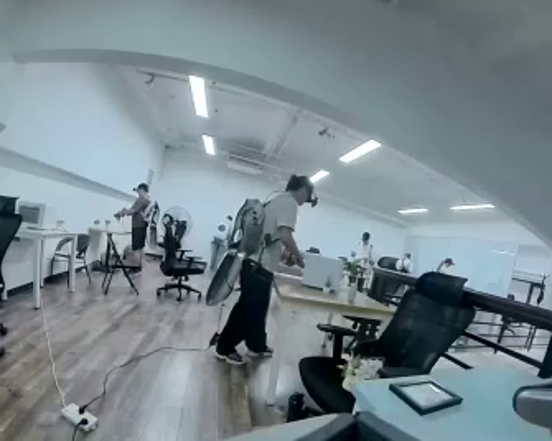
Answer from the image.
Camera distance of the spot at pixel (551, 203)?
2.27 m.
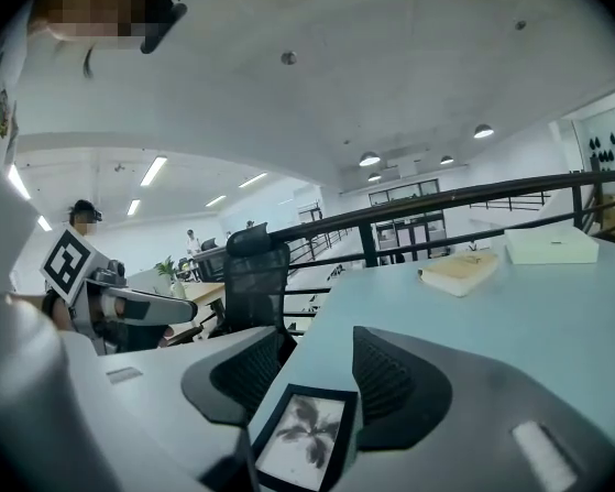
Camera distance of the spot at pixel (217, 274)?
1.47 m.
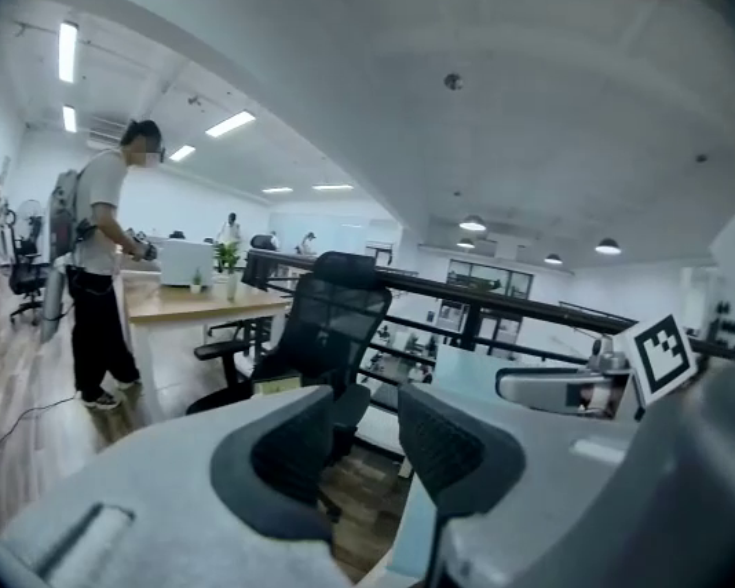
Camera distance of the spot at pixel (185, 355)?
1.44 m.
